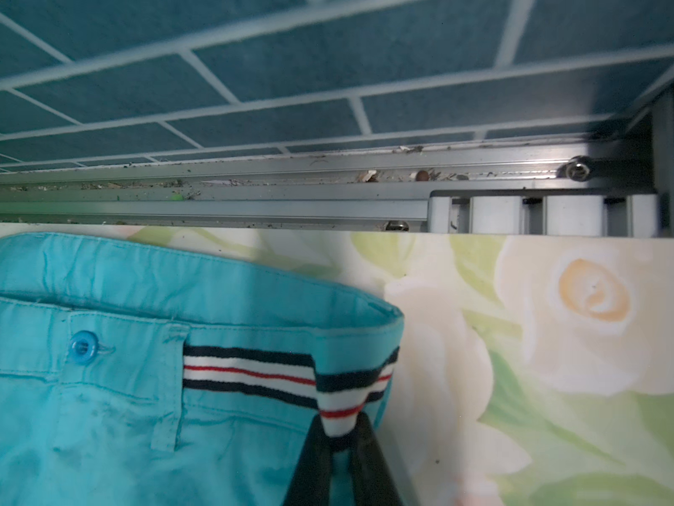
* **depth at the spot at pixel x=369, y=425 (centimeters):** 8
* **the long pants seen at x=100, y=416 z distance from camera (centimeters):** 14
* **camera depth of the spot at pixel x=417, y=115 (centimeters):** 16
* **extra camera distance the spot at pixel x=73, y=429 compared to the spot at pixel x=133, y=21 (centimeters):** 3
* **estimated depth of the spot at pixel x=557, y=131 (centimeters):** 16
